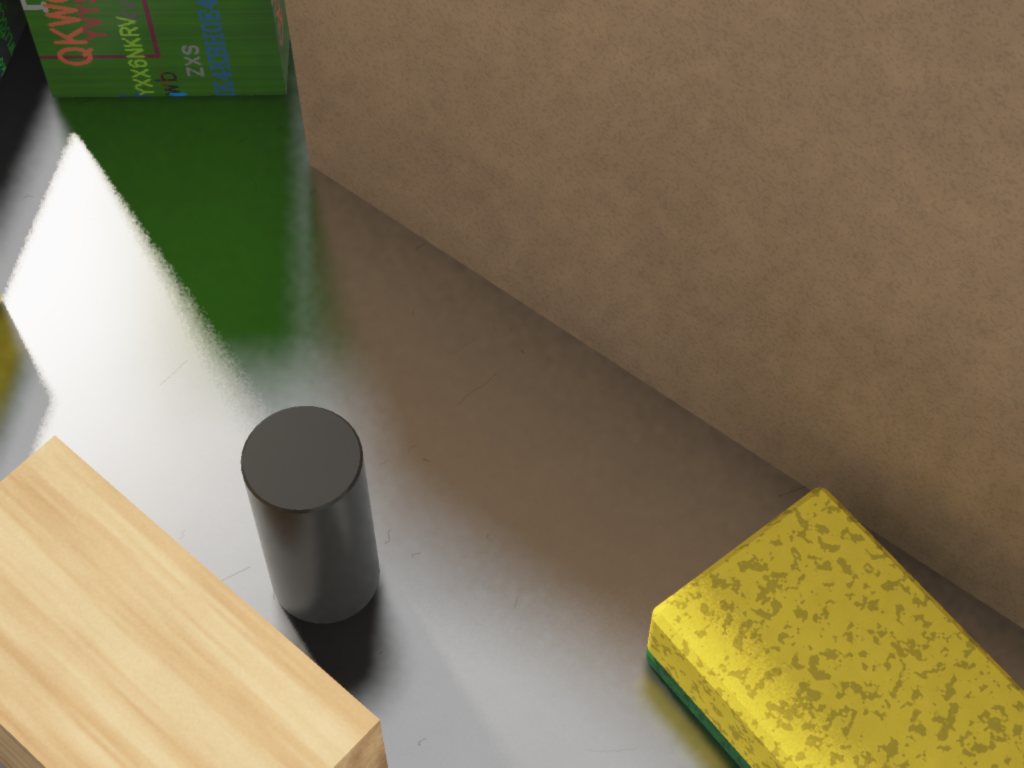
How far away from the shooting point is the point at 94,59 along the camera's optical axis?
1.881 ft

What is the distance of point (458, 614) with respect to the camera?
0.502m

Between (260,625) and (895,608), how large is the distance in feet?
0.520

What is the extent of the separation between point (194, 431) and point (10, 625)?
4.74 inches

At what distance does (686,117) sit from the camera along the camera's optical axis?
1.417ft

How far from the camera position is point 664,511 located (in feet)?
1.697

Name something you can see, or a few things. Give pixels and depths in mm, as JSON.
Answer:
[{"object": "cylinder", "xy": [312, 512], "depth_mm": 445}]

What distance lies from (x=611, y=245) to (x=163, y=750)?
17.6 cm

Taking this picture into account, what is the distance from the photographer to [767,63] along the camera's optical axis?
399 millimetres

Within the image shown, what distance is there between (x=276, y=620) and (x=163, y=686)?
0.299 ft

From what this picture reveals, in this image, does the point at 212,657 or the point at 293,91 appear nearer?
the point at 212,657

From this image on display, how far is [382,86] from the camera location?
20.18 inches

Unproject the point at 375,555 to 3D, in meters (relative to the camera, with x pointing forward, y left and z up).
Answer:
(0.493, 0.035, -0.044)

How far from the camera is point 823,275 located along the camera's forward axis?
442 millimetres

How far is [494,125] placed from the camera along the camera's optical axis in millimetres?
489

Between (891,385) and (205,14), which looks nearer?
(891,385)

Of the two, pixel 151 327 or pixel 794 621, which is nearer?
pixel 794 621

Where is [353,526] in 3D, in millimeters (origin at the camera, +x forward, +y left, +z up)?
(463, 38, -35)
